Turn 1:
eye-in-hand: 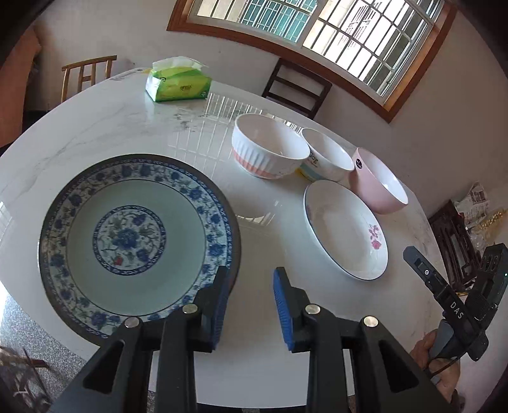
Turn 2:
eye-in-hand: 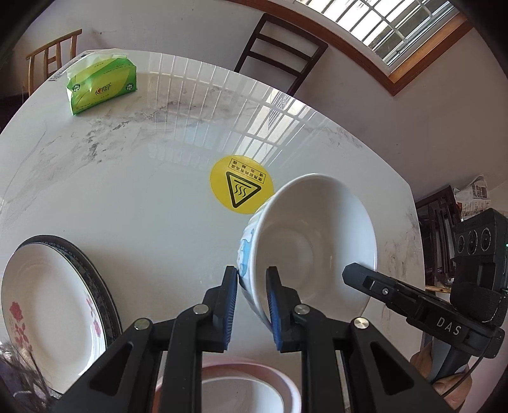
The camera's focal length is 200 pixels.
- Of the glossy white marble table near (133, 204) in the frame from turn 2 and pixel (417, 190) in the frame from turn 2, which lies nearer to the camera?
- the glossy white marble table near (133, 204) in the frame from turn 2
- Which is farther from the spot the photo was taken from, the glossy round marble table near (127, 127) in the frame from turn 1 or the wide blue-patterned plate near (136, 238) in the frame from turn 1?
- the glossy round marble table
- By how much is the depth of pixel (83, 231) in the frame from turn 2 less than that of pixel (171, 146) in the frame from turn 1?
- 8.6 centimeters
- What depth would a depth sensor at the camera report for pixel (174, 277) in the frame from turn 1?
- 14.7 centimeters
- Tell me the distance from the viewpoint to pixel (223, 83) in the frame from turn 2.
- 34.8 centimeters
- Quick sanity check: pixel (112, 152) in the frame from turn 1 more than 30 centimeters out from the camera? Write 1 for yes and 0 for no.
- 0
